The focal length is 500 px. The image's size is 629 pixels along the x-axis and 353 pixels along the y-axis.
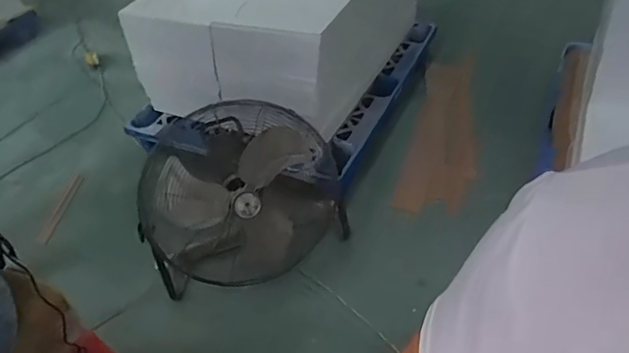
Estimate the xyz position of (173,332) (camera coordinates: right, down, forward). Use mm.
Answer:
(-446, 495, 1592)

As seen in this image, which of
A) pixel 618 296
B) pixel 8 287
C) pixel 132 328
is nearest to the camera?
pixel 618 296

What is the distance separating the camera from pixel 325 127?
187.5cm

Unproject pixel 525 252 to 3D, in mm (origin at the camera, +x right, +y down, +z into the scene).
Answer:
(109, 39, 259)

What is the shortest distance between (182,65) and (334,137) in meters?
0.596

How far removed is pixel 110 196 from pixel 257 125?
0.999m

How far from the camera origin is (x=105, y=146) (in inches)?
88.99

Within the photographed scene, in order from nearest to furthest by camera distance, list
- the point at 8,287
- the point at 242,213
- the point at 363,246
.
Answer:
the point at 8,287
the point at 242,213
the point at 363,246

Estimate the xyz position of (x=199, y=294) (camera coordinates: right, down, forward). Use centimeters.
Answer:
(-35.8, 36.8, 156.9)

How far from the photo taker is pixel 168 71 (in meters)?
1.834

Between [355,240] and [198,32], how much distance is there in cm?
87.8

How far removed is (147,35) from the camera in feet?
5.614

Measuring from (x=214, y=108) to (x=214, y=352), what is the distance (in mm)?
798

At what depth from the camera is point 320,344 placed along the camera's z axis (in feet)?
4.671

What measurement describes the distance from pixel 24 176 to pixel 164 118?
1.889ft

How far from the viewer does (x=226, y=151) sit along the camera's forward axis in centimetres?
142.6

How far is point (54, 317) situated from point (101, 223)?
3.948ft

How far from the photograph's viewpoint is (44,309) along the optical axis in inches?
34.70

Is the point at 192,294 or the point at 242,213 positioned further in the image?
the point at 192,294

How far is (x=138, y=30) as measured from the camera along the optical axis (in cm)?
170.9

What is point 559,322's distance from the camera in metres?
0.251

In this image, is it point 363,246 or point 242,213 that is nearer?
point 242,213
